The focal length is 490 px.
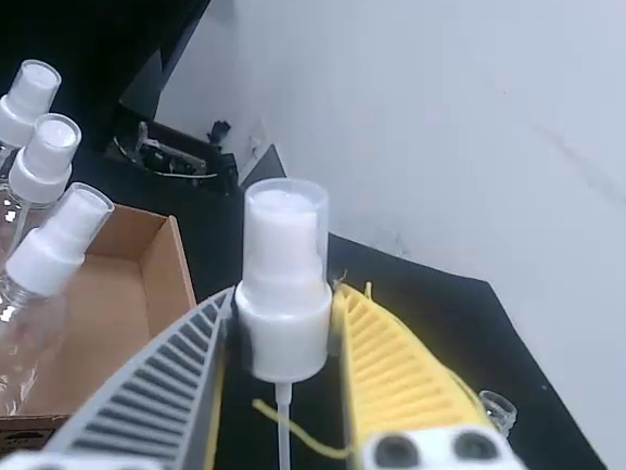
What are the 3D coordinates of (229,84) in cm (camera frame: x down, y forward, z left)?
(-49.9, 162.1, 27.7)

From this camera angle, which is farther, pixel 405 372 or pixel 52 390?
pixel 52 390

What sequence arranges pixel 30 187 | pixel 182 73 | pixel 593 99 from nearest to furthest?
pixel 30 187 < pixel 593 99 < pixel 182 73

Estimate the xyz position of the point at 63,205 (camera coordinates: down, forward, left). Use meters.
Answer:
(-0.011, 0.178, 0.090)

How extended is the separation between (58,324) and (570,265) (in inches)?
27.51

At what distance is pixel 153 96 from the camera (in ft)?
2.41

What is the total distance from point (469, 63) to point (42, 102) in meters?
0.82

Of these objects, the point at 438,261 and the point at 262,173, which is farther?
the point at 262,173

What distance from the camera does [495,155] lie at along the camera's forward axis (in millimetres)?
833

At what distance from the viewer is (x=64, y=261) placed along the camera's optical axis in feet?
0.59

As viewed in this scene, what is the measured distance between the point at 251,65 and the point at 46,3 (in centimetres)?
111.0

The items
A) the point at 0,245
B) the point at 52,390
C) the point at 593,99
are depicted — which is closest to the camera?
the point at 0,245

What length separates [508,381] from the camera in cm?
63.2

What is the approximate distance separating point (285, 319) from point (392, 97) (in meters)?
0.99

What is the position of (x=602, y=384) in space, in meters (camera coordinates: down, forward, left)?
(0.198, 0.663, -0.383)

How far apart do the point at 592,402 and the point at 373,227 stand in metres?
0.50

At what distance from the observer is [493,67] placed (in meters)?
0.85

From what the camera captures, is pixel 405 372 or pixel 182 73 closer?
pixel 405 372

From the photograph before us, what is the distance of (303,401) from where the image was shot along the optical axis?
0.40 metres

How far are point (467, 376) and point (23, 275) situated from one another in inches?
20.17

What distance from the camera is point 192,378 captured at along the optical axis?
95 mm

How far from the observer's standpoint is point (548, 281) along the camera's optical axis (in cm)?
73.9

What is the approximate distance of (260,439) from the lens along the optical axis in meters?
0.35
